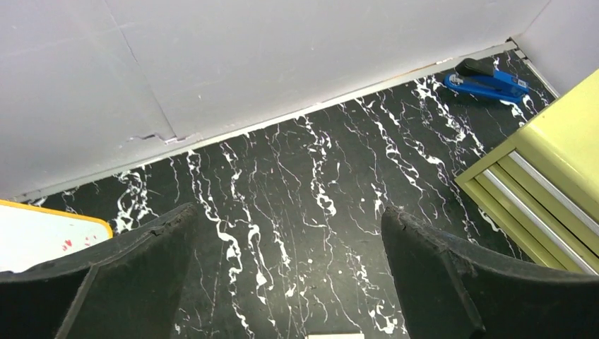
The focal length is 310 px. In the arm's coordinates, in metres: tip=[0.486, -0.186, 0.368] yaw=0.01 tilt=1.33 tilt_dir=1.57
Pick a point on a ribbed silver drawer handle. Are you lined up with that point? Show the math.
Ribbed silver drawer handle: at (487, 173)
Spot straight below the gripper: (281, 283)
Offset right in the picture: about 0.314 m
Offset up in the picture: about 0.155 m
Picture right, in the arm's axes = (cos(yaw), sin(yaw)) = (cos(0.01), sin(0.01)) = (1.000, 0.010)
Picture up, in the arm's axes = (-sin(yaw), cos(yaw)) = (-0.010, 1.000)
Move = offset right * picture right + offset up * picture up = 0.314 * (1.000, 0.010) + 0.155 * (-0.010, 1.000) = (0.312, 0.158) m
New position = tip + move = (0.486, -0.186) + (0.312, 0.158) = (0.798, -0.028) m
Distance to move = sqrt(0.312^2 + 0.158^2) = 0.350 m
Lined up (within 0.02 m)? 0.350 >= 0.02, so no
